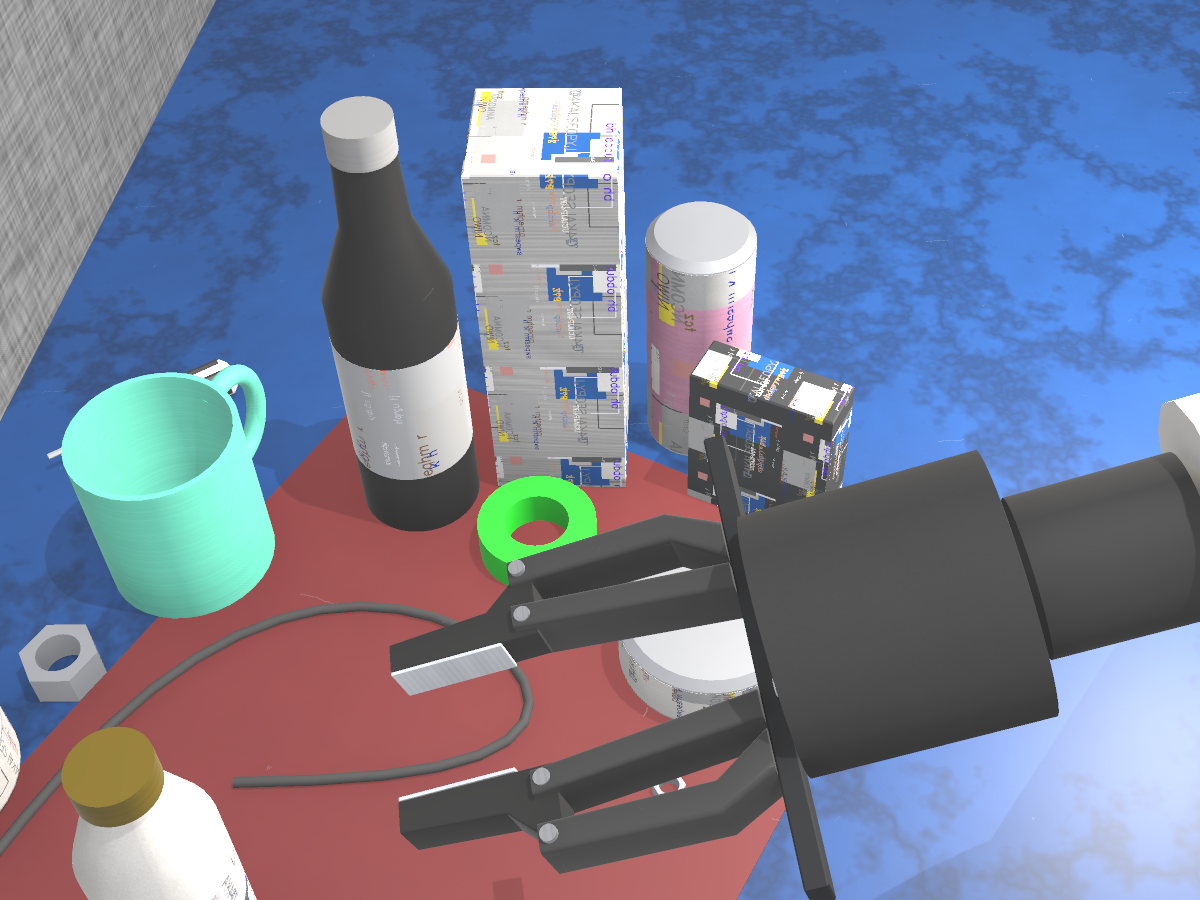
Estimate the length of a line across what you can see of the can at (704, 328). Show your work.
Physical size: about 5.1 cm
Edge pixels: (647, 328), (751, 328)
Size in the image = 751 - 647 = 104 px
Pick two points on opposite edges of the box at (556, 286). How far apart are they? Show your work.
Physical size: about 6.9 cm
Edge pixels: (474, 289), (625, 285)
Size in the image = sqrt((625 - 474)^2 + (289 - 285)^2) = 151 px
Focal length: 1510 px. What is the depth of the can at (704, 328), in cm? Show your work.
Distance from the camera = focal length * physical size / size in the image = 1510 * 5.1 / 104 = 74.0 cm
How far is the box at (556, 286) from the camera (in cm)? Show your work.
Distance from the camera = focal length * physical size / size in the image = 1510 * 6.9 / 151 = 69.0 cm
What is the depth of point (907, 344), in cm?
85.5
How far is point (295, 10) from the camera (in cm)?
111.3
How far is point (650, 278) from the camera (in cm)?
72.7
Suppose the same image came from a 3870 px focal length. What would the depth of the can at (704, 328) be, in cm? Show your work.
Distance from the camera = focal length * physical size / size in the image = 3870 * 5.1 / 104 = 189.8 cm
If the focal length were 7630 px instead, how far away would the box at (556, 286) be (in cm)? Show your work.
Distance from the camera = focal length * physical size / size in the image = 7630 * 6.9 / 151 = 348.7 cm
